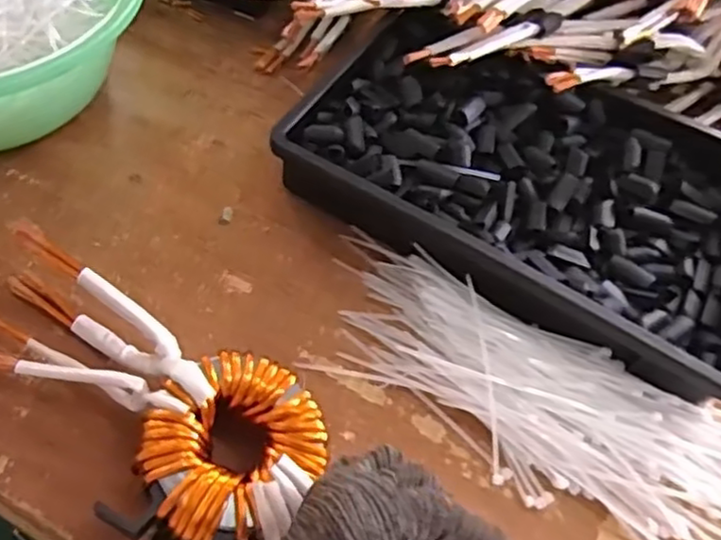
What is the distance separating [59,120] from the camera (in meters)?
0.547

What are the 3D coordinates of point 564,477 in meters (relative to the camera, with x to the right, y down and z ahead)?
(0.127, 0.133, 0.486)

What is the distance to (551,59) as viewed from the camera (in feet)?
2.063

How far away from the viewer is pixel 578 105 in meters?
0.628

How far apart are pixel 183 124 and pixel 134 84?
0.066 m

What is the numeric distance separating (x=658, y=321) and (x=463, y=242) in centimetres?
15.1

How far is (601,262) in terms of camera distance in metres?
0.569

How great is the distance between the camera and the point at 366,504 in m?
0.322

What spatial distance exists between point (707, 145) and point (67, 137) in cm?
56.0

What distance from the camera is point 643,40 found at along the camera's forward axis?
0.631m

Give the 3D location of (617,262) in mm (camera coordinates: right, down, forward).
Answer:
(189, -7, 562)

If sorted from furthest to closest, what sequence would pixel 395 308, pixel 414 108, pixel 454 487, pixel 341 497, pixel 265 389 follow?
pixel 414 108
pixel 395 308
pixel 454 487
pixel 265 389
pixel 341 497

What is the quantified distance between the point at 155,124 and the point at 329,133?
0.174m

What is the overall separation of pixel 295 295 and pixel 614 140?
1.020 ft

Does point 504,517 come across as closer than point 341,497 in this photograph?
No

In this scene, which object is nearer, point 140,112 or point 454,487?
point 454,487

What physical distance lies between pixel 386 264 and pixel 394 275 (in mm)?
12

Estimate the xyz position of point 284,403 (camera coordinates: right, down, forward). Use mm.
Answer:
(-50, 84, 435)

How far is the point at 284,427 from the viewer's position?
0.434 metres

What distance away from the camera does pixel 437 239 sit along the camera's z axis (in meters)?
0.527

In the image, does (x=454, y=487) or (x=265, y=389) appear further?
(x=454, y=487)

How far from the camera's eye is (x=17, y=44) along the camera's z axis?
0.493 meters

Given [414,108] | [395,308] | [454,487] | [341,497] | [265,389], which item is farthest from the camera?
[414,108]
